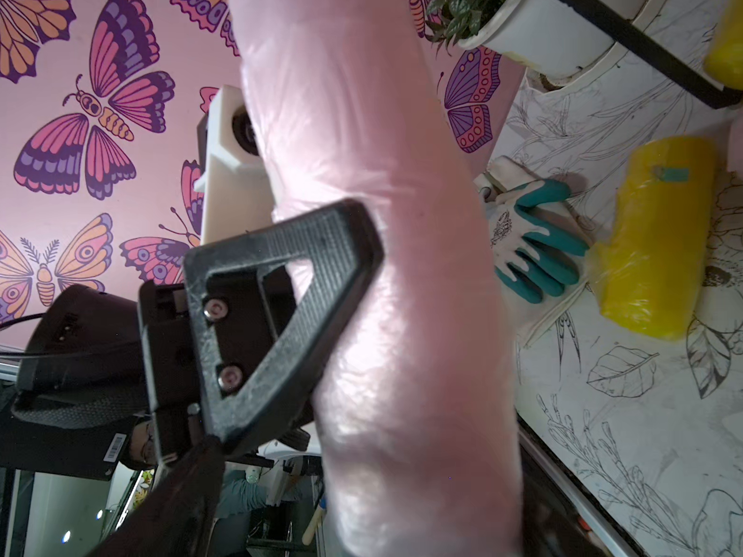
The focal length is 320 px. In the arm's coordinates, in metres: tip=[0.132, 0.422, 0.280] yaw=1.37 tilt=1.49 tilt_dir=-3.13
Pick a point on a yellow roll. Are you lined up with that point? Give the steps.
Yellow roll: at (653, 239)
Going straight down, the gripper lands at: (343, 452)
Error right in the image ≈ 0.052 m
Error up in the image ≈ 0.154 m
Image right, in the arm's axes = (cos(yaw), sin(yaw)) = (cos(1.37), sin(1.37)) = (0.199, 0.980)
Image up, in the arm's axes = (-sin(yaw), cos(yaw)) = (-0.980, 0.199)
Move = error right · image right + error up · image up = 0.052 · (0.199, 0.980) + 0.154 · (-0.980, 0.199) = (-0.141, 0.082) m
Target = tip + move = (0.132, 0.422) + (-0.141, 0.082) = (-0.009, 0.504) m
Length of the move = √((-0.141)² + 0.082²) = 0.163 m
Lined up (within 0.02 m)? 0.163 ≥ 0.02, so no
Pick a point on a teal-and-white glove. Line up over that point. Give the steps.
Teal-and-white glove: at (530, 239)
Going straight down, the gripper lands at: (343, 452)
Error right in the image ≈ -0.020 m (measured parallel to the ground, though from here the point appears right of the landing spot)
Error up in the image ≈ 0.260 m
Image right, in the arm's axes = (cos(yaw), sin(yaw)) = (cos(1.37), sin(1.37)) = (0.199, 0.980)
Image up, in the arm's axes = (-sin(yaw), cos(yaw)) = (-0.980, 0.199)
Move = error right · image right + error up · image up = -0.020 · (0.199, 0.980) + 0.260 · (-0.980, 0.199) = (-0.259, 0.032) m
Target = tip + move = (0.132, 0.422) + (-0.259, 0.032) = (-0.127, 0.454) m
Length of the move = √((-0.259)² + 0.032²) = 0.261 m
Already lined up (within 0.02 m)? 0.261 ≥ 0.02, so no
